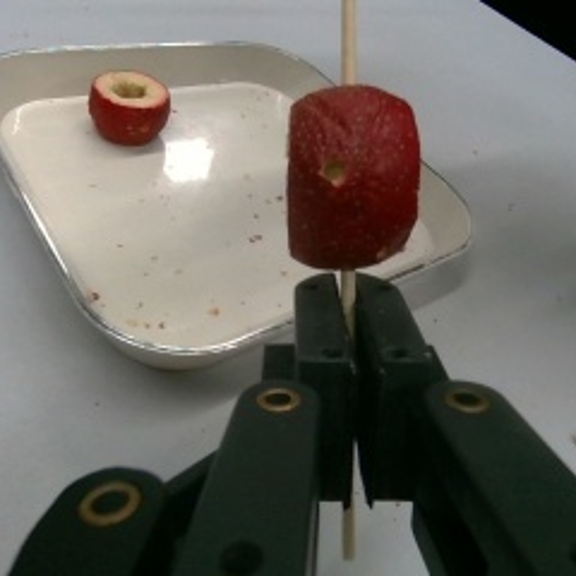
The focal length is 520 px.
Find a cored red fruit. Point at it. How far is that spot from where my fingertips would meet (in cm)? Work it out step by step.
Where the fingertips would meet: pixel (332, 322), depth ≈ 11.4 cm
Cored red fruit: pixel (354, 181), depth ≈ 7.4 cm
Ahead = object depth − fingertip depth = 7.4 − 11.4 = -4.0 cm
Right of the fingertips ≈ 0.0 cm
Down from the fingertips ≈ -2.3 cm
Total distance = √(ahead² + right² + down²) = √((-4.0)² + 0.0² + (-2.3)²) = 4.6 cm
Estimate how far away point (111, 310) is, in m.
0.15
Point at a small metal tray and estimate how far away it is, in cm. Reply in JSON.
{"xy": [20, 73], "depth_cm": 19.5}
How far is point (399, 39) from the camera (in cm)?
36.5
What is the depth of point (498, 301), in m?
0.20
